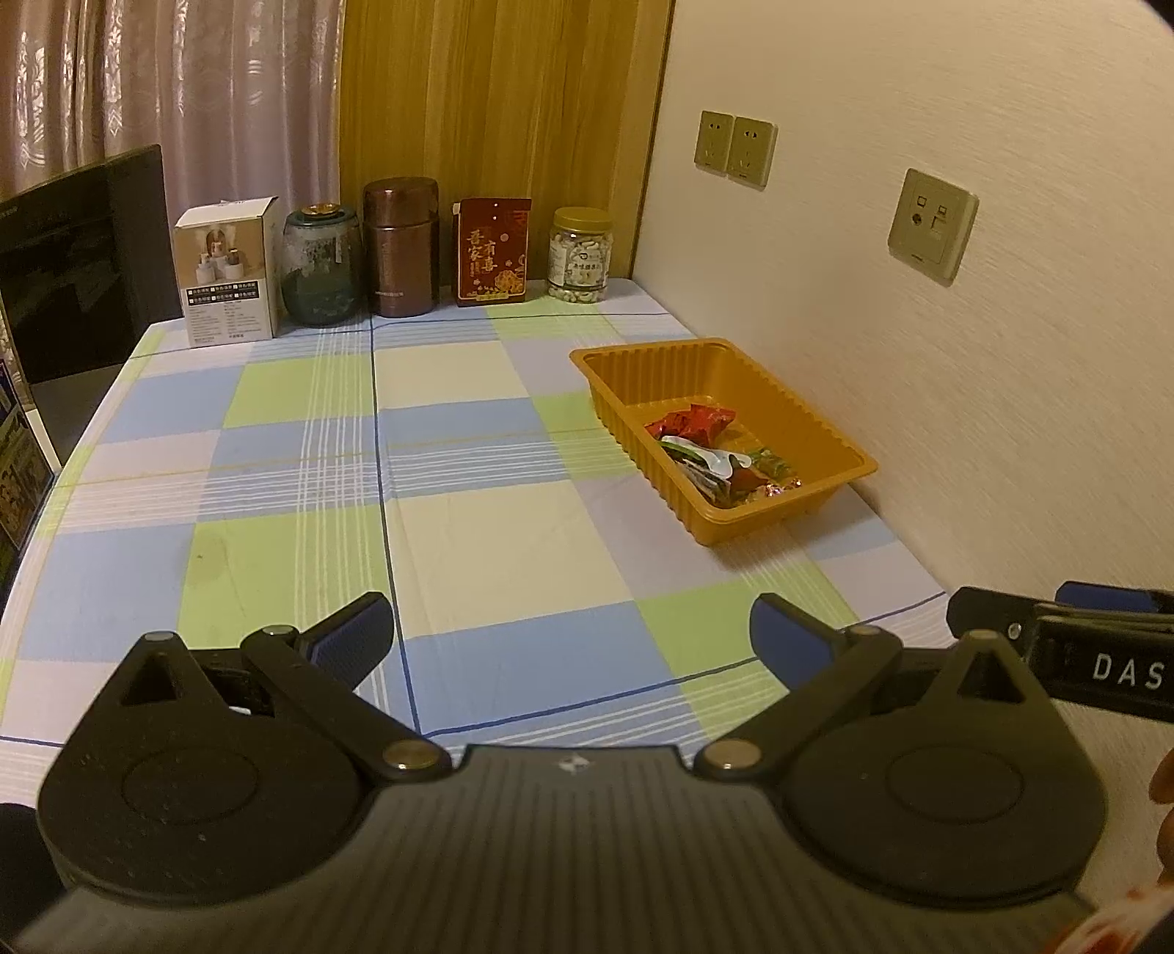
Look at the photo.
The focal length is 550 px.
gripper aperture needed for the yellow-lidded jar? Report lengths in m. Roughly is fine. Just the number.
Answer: 0.09
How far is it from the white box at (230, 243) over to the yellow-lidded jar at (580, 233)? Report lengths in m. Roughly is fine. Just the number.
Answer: 0.51
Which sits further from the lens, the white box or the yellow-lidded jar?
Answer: yellow-lidded jar
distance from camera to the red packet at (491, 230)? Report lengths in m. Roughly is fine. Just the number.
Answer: 0.74
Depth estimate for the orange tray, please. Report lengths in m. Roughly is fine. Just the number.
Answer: 0.61
